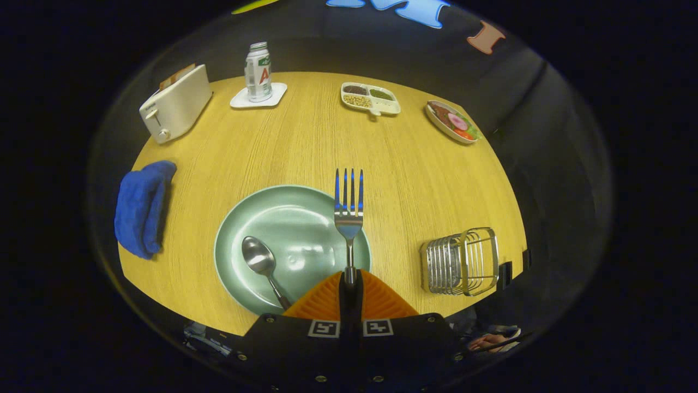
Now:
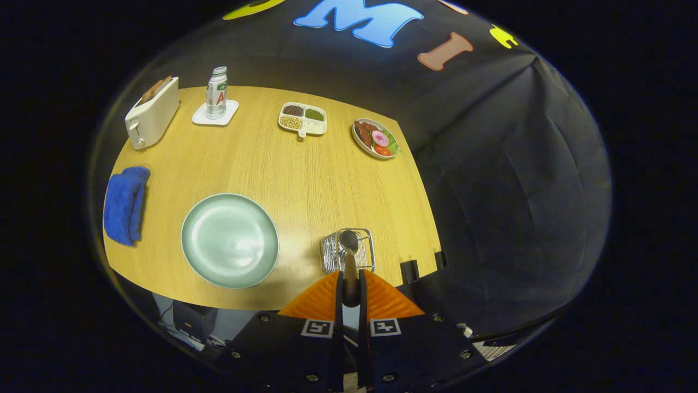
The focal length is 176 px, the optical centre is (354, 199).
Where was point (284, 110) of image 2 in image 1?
[345, 89]
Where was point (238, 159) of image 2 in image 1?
[297, 141]
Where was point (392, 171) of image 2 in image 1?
[478, 158]
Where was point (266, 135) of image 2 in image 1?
[329, 114]
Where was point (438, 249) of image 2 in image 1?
[525, 247]
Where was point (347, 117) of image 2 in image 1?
[415, 99]
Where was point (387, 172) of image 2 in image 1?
[474, 158]
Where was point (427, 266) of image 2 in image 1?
[517, 267]
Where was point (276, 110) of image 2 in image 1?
[336, 89]
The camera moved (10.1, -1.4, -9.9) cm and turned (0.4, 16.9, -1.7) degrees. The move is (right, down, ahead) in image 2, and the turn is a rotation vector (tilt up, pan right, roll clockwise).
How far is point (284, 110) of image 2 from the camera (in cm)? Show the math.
Match in image 1: (345, 89)
Lens distortion: too large to triangulate
Estimated depth ≈ 48.6 cm
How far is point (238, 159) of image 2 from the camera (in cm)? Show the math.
Match in image 1: (297, 141)
Lens distortion: too large to triangulate
Estimated depth ≈ 35.7 cm
